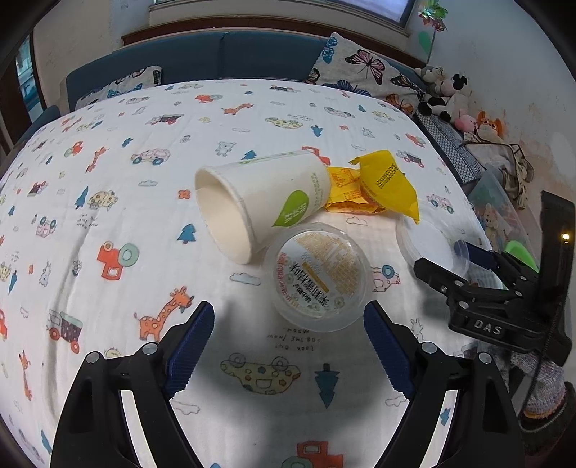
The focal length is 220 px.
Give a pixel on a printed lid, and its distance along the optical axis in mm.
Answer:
[320, 277], 134 mm

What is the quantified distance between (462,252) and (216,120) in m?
0.346

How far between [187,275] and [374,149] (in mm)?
279

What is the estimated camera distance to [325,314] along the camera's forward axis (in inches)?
4.77

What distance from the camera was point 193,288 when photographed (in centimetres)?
14.7

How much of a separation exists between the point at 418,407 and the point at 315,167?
15.1 centimetres

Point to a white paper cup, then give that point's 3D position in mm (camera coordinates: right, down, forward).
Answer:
[259, 205], at (-15, -22, 119)

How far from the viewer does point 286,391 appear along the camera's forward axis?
0.123 m

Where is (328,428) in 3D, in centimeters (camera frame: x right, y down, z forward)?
(2.8, 12.5, 11.2)

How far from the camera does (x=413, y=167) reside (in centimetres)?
27.5

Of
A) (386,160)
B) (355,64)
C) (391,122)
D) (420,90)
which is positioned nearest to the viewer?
(386,160)

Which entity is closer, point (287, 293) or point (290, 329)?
point (287, 293)

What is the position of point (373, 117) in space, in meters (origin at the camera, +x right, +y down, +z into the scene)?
(0.160, -0.235, 0.339)

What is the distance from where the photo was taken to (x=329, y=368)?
0.134 meters

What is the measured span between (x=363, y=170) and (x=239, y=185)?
90 mm

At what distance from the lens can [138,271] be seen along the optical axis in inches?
5.68

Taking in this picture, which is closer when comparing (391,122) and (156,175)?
(156,175)

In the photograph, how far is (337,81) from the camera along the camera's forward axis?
801mm

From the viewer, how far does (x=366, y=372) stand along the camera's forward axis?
0.135 metres

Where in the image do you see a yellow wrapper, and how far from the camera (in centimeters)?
[378,187], 15.8 centimeters
